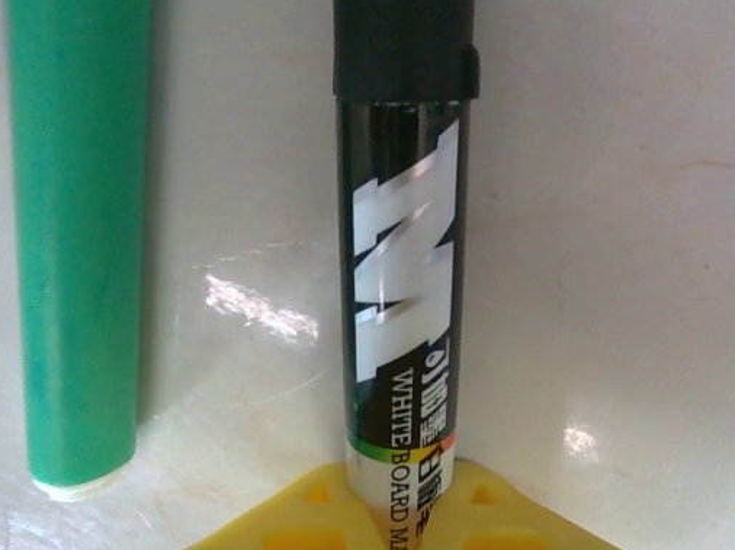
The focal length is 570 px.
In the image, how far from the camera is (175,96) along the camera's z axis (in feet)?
0.254

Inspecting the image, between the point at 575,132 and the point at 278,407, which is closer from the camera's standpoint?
the point at 575,132

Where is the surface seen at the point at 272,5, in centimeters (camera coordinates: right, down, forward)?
(-1.2, -3.3, 7.1)

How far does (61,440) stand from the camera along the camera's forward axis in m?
0.084

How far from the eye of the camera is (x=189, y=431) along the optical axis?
0.096 metres

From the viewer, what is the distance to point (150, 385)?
0.094 m

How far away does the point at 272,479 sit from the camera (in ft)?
0.317

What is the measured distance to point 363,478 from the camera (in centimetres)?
7.7

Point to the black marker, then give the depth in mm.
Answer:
(401, 283), 66 mm

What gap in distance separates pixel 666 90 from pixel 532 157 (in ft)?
0.056

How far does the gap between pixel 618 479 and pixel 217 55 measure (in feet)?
0.274

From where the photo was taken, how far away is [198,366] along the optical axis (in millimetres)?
91

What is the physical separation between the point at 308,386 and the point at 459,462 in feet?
0.087

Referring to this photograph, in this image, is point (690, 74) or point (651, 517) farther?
point (651, 517)

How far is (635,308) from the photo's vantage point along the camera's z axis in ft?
0.248

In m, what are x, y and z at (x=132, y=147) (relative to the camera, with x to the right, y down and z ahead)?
(-0.030, -0.016, 0.076)

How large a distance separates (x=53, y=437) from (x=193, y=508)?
30 millimetres

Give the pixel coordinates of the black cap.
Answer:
[404, 21]
